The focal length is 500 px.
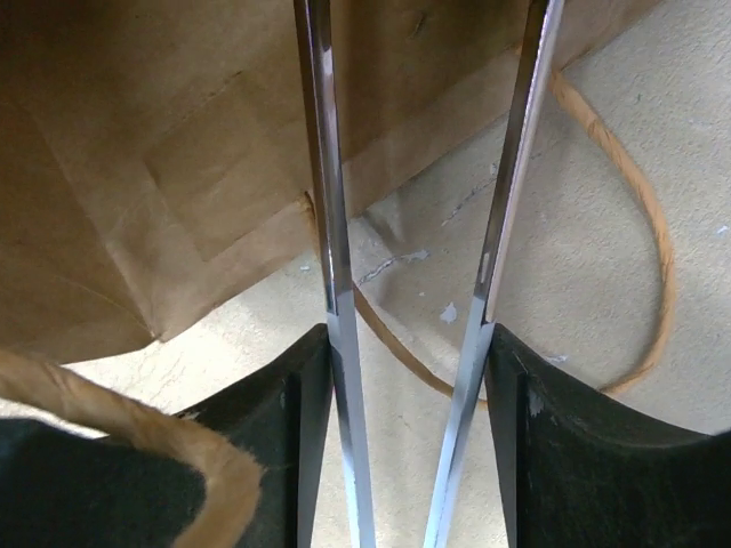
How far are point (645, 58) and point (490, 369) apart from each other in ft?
0.296

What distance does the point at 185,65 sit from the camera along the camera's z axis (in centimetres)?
16.4

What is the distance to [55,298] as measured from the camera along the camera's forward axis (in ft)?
0.479

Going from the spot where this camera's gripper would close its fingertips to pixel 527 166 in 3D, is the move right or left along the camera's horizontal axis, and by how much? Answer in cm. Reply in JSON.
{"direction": "right", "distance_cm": 3.3}

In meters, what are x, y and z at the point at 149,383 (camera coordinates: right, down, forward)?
(-0.094, 0.048, 0.224)

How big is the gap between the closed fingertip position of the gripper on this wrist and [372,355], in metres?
0.031

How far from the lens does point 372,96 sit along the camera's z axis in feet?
0.474

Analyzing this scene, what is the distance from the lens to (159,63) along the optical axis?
16.5cm

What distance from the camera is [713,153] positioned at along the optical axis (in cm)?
11.9

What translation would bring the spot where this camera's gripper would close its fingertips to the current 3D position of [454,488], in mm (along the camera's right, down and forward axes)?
(18, 59, 24)

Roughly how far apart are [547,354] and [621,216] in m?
0.048

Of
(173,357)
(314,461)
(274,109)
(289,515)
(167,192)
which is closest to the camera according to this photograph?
(289,515)

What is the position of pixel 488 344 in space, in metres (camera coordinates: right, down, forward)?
(0.035, 0.020, 0.139)

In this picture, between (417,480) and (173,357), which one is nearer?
(417,480)

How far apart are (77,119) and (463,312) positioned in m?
0.141

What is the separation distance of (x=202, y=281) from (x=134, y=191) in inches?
1.48

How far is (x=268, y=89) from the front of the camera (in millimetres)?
158

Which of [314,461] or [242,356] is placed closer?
[314,461]

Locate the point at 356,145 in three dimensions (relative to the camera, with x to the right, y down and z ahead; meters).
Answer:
(-0.002, -0.039, 0.152)

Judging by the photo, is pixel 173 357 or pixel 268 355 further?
pixel 173 357

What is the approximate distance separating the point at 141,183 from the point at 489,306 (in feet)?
0.406

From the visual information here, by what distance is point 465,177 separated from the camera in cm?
14.6

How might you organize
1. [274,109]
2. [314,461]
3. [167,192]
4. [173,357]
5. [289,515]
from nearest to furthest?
[289,515] < [314,461] < [274,109] < [167,192] < [173,357]

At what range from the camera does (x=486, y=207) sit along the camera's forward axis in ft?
0.478

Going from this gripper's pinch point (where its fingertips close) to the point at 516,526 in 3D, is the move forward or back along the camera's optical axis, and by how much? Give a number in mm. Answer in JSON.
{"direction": "back", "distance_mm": 48}

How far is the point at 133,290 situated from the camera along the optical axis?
6.89 inches
